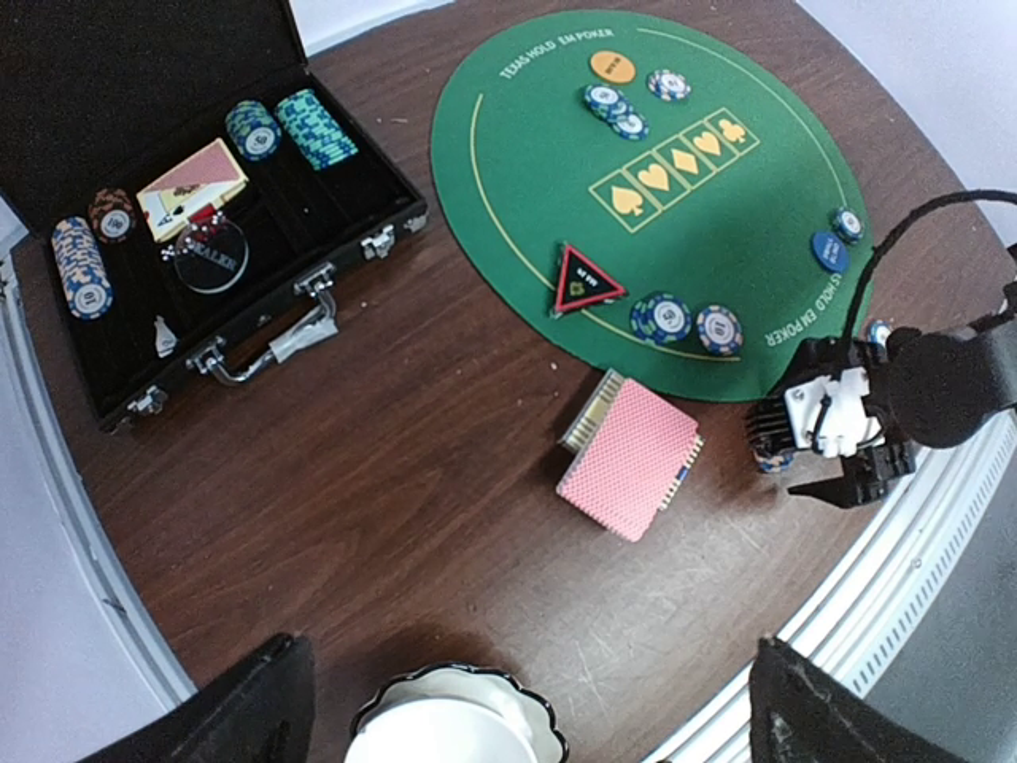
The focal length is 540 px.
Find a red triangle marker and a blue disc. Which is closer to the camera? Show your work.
Red triangle marker: pixel (585, 280), depth ≈ 41.2 cm
Blue disc: pixel (828, 250), depth ≈ 47.5 cm
Depths: 41.2 < 47.5
Closer to the camera: red triangle marker
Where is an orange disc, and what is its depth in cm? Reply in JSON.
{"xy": [612, 65], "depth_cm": 49.3}
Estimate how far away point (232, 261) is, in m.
0.36
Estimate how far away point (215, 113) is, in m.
0.37
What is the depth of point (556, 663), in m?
0.35
